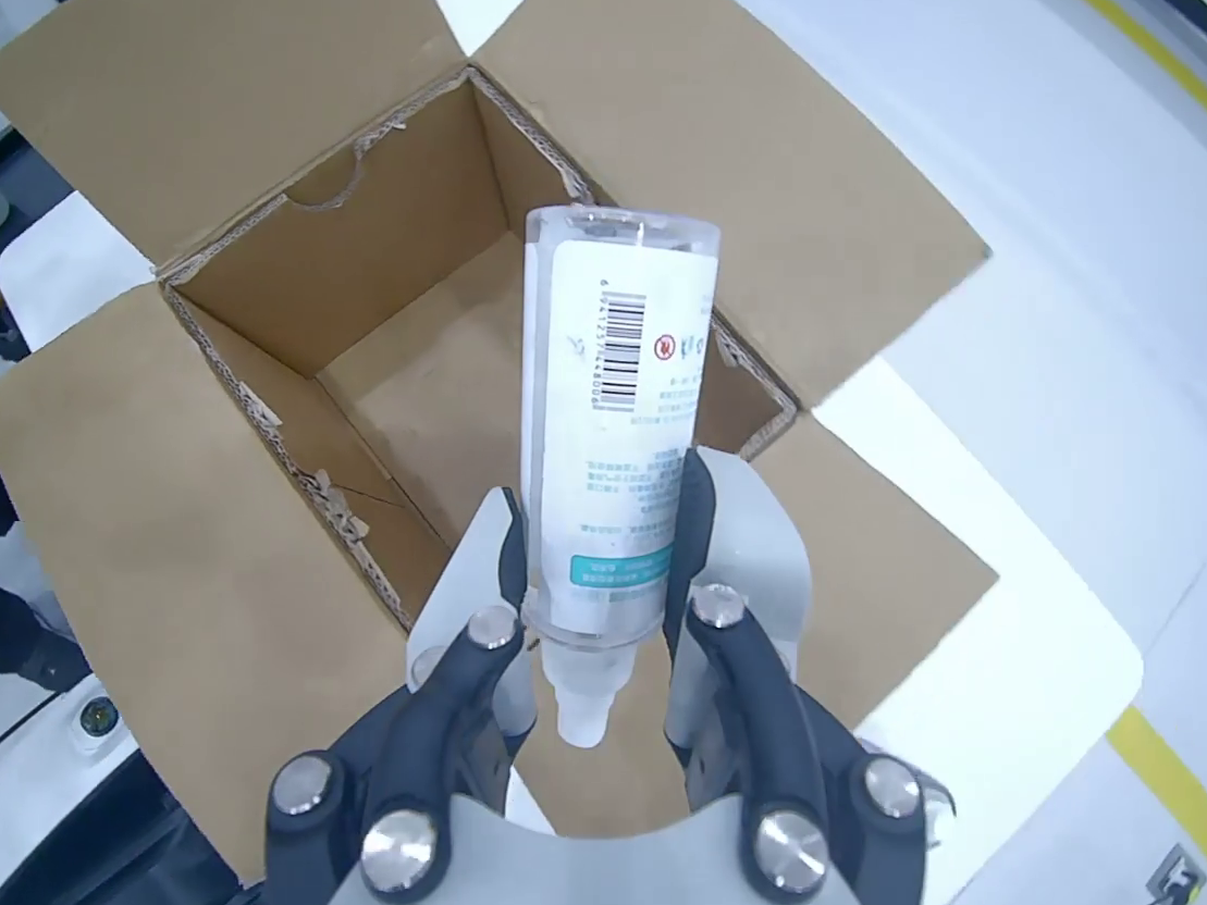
**Question:** Can you tell me which is farther away, the socket or the brown cardboard box?
**Answer:** the socket

**Question:** What's the distance between the bottle at (618, 287) and the brown cardboard box at (246, 467)? No need to be exact.
**Answer:** 0.26 m

**Question:** Depth reading at the bottle at (618, 287)? No need to be exact.
**Answer:** 0.09 m

**Question:** For my lab report, what is the width of the bottle at (618, 287)? No need to be exact.
**Answer:** 0.03 m

